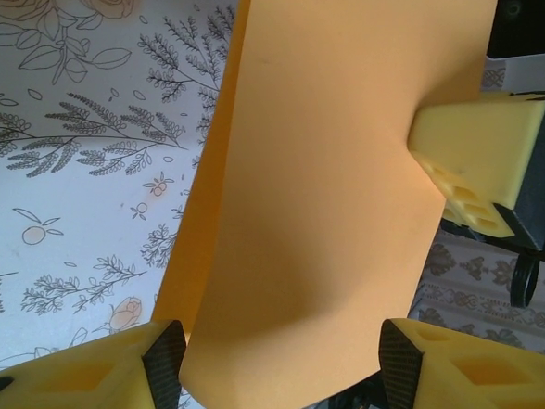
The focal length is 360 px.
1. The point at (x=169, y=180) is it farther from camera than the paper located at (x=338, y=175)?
Yes
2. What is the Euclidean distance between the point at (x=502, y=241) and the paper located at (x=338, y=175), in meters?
Roughly 0.09 m in a straight line.
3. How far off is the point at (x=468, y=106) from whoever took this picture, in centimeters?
Roughly 11 cm.
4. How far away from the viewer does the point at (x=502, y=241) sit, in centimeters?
Maybe 15 cm.
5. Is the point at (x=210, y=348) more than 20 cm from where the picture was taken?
No
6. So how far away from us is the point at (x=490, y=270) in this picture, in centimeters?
The depth is 67 cm.
